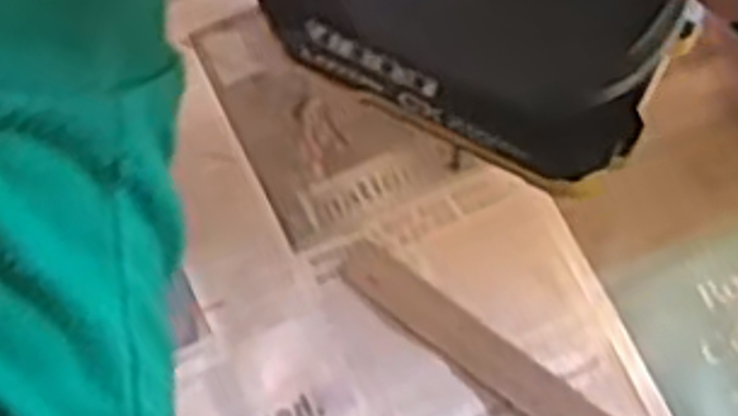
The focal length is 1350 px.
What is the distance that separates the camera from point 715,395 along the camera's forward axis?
732 mm

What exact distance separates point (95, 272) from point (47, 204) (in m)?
0.021

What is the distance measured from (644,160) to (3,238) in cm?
56.1

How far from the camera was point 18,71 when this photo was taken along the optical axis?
263 mm

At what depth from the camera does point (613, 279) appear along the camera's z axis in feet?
2.482

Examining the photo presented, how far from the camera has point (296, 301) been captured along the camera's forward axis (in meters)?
0.754

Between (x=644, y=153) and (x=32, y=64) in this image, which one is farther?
(x=644, y=153)

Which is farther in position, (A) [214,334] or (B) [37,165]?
(A) [214,334]

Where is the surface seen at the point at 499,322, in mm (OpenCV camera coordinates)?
(72, 64, 748)

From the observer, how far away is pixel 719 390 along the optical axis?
73.2cm

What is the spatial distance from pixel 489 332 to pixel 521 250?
5.3 cm

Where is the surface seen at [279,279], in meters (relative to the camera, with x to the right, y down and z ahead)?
(-0.050, 0.040, 0.758)

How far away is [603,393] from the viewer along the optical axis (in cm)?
73.1

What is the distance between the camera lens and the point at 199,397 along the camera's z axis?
2.435 ft

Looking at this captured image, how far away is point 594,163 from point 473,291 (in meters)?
0.393

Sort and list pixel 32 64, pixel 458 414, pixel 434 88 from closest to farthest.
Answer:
1. pixel 32 64
2. pixel 434 88
3. pixel 458 414

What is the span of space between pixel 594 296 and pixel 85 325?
499mm

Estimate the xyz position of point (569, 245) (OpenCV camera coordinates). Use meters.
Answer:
(0.113, 0.021, 0.765)

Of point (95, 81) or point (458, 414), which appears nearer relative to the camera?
point (95, 81)

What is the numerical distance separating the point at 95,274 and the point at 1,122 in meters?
0.041

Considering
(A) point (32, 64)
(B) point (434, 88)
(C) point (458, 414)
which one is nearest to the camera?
(A) point (32, 64)

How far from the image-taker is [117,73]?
277mm

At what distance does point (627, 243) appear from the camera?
2.516 ft
